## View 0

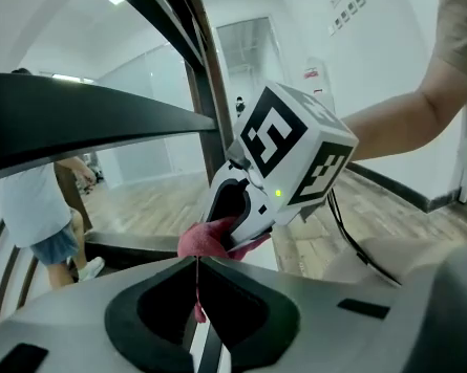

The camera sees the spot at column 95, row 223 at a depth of 1.25 metres.
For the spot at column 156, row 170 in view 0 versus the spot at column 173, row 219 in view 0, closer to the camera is the spot at column 173, row 219 in view 0.
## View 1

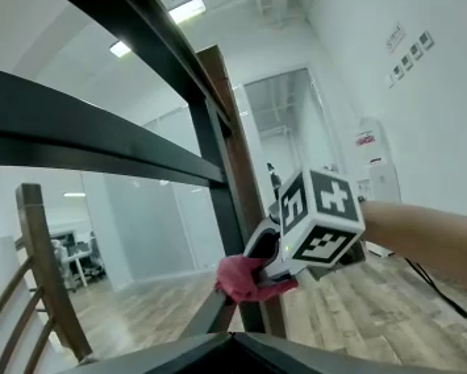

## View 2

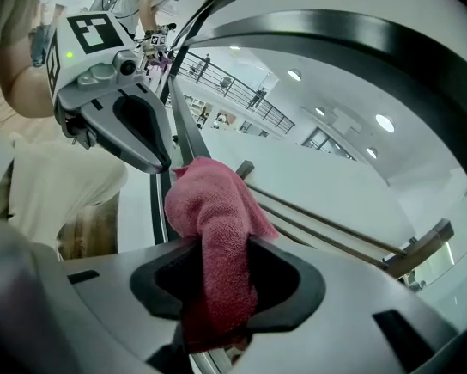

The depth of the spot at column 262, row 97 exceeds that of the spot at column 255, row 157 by 3.27 metres.
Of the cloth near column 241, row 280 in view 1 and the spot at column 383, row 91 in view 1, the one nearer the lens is the cloth near column 241, row 280 in view 1.
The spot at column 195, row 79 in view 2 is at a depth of 4.00 metres.
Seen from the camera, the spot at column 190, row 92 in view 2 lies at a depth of 3.95 metres.
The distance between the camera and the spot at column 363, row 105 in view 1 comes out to 1.99 metres.
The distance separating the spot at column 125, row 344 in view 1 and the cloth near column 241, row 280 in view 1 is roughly 1.44 metres.
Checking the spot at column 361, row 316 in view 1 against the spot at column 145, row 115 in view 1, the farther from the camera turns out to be the spot at column 145, row 115 in view 1.
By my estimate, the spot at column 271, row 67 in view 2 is 4.15 metres from the camera.
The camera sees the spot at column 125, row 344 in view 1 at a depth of 1.02 metres.
